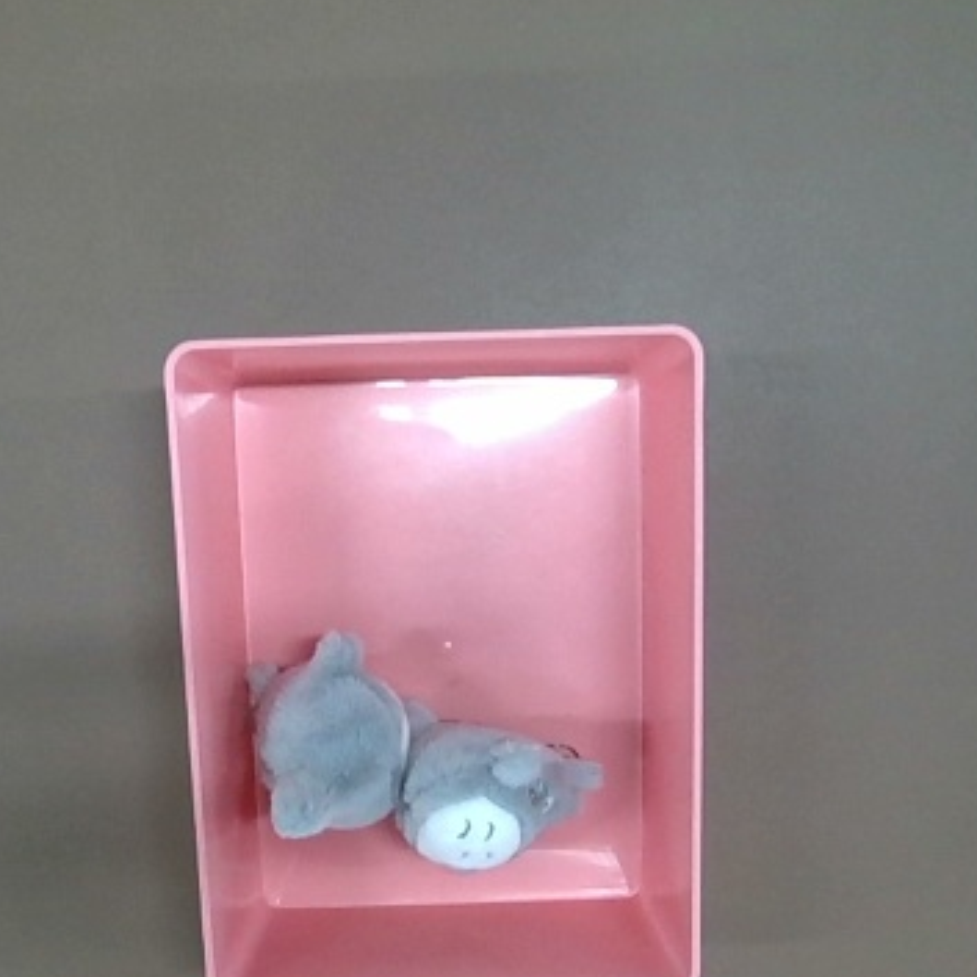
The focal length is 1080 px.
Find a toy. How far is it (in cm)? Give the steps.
Location: (416, 773)
Opposite edges: (405, 782), (563, 821)
Span in the image = √((563 − 405)² + (821 − 782)²) = 163 px
Physical span ≈ 8.4 cm
Depth = focal length × physical span / span in the image = 1080 × 8.4 / 163 = 55.7 cm
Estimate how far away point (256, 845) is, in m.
0.60
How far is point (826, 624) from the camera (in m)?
0.59
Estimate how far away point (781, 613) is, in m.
0.59
